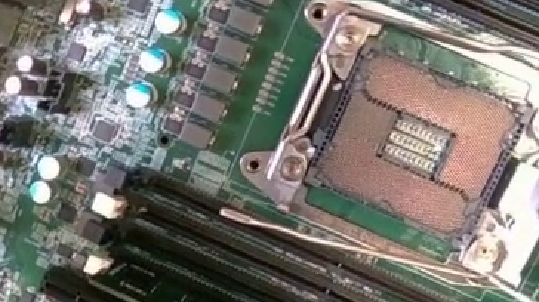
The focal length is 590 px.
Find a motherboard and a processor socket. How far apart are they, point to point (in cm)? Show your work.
Motherboard: at (250, 110), depth: about 20.0 cm
Processor socket: at (415, 147), depth: about 19.5 cm
Offset across the image: about 5.6 cm
Depth offset = 20.0 - 19.5 = 0.5 cm
Straight-line distance = sqrt(offset across the image^2 + depth offset^2) = sqrt(5.6^2 + 0.5^2) = 5.6 cm
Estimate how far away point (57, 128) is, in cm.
20.9
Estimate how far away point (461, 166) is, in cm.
19.3
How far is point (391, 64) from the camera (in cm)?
19.1
